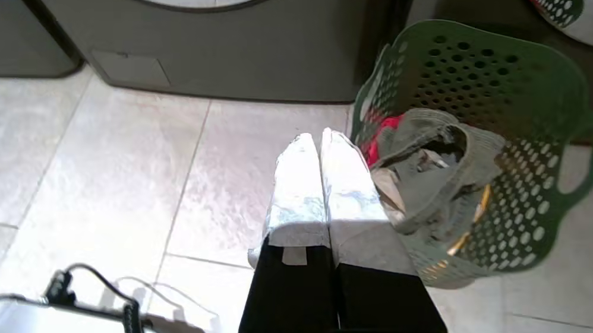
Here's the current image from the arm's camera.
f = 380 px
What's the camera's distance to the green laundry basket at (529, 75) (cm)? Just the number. 65.2
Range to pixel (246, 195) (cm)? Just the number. 83.1
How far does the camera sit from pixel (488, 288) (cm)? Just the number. 76.9
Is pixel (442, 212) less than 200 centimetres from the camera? yes
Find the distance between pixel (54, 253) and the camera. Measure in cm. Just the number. 79.3
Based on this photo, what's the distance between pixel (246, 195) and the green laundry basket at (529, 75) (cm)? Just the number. 57.0
